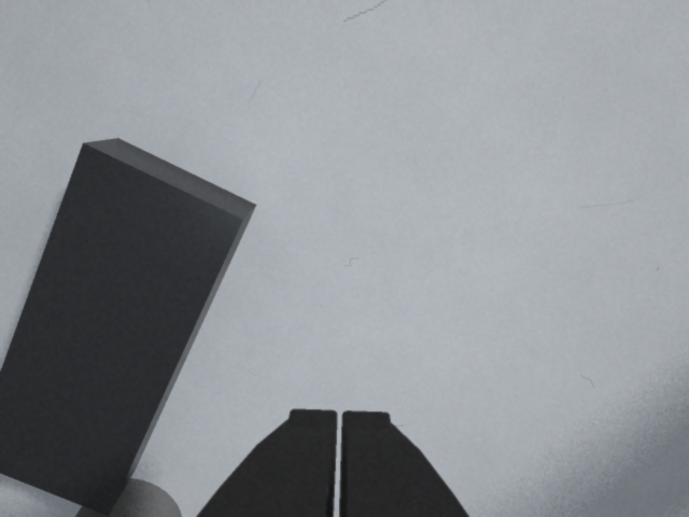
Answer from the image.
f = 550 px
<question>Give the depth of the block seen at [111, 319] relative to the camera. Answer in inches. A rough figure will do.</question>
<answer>7</answer>
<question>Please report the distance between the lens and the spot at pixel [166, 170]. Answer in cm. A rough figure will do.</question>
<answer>19</answer>
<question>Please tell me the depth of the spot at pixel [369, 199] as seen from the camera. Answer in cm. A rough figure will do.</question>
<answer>21</answer>
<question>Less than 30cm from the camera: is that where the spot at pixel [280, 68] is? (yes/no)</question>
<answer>Yes</answer>
